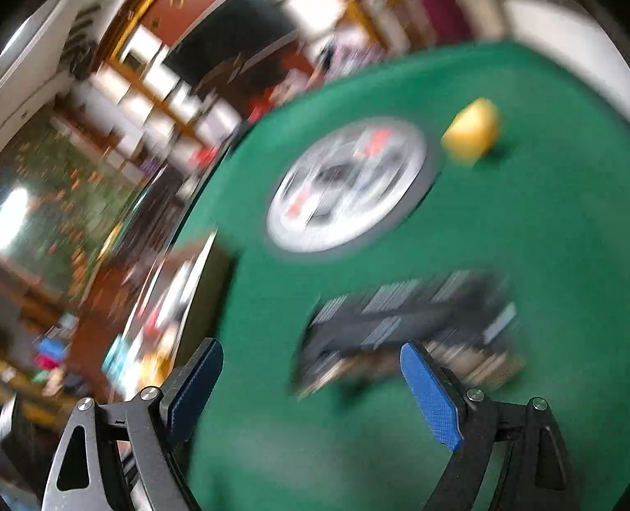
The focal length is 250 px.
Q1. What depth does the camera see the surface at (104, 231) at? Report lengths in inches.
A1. 88.2 inches

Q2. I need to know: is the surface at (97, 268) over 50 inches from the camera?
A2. Yes

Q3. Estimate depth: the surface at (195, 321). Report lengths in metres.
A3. 0.243 metres

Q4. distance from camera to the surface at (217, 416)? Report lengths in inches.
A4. 7.4 inches

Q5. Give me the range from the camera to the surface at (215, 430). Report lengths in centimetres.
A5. 18.0 centimetres

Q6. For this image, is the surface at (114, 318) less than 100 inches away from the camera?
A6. Yes

